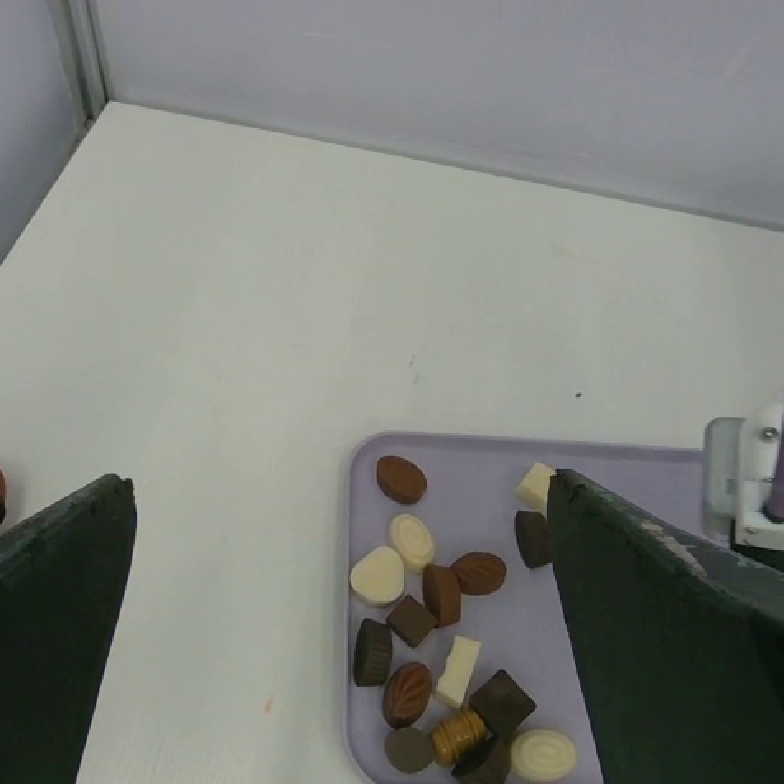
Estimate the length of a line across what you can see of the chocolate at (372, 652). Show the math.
Real span ≈ 3.5 cm
Edge pixels: (372, 620), (372, 686)
Span in the image = 686 - 620 = 66 px
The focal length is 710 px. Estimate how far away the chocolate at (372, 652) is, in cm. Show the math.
Depth = focal length · real span / span in the image = 710 · 3.5 / 66 = 37.7 cm
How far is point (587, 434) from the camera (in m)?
0.510
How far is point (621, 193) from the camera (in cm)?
68.4
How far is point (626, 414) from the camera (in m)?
0.524
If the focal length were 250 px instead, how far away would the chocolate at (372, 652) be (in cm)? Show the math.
Depth = focal length · real span / span in the image = 250 · 3.5 / 66 = 13.3 cm
